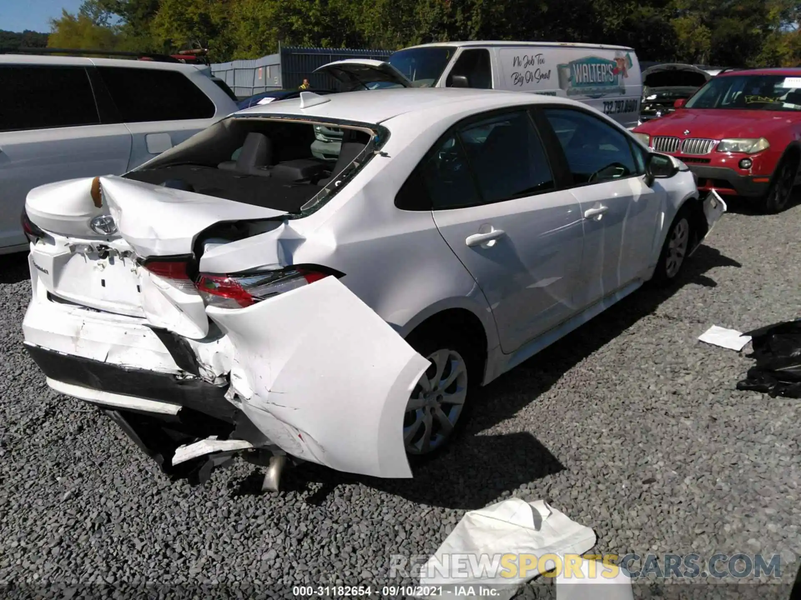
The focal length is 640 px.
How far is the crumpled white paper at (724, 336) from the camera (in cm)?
413.3
